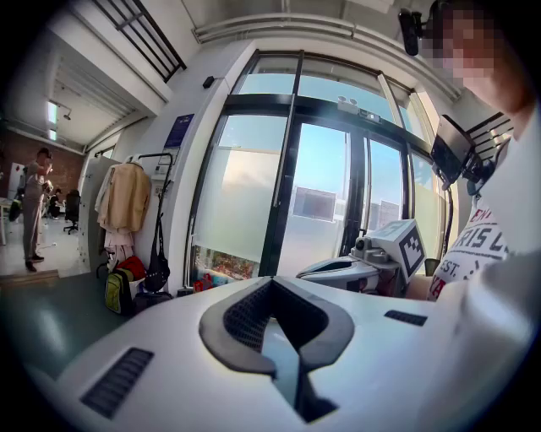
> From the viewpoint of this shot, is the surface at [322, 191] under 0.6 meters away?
No
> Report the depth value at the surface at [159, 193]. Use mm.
Approximately 1240 millimeters
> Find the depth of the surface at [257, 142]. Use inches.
Approximately 63.3 inches
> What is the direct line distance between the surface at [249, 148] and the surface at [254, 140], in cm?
Approximately 15.1 centimeters
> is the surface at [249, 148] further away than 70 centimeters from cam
Yes
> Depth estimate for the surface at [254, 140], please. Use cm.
Approximately 161.3 centimeters
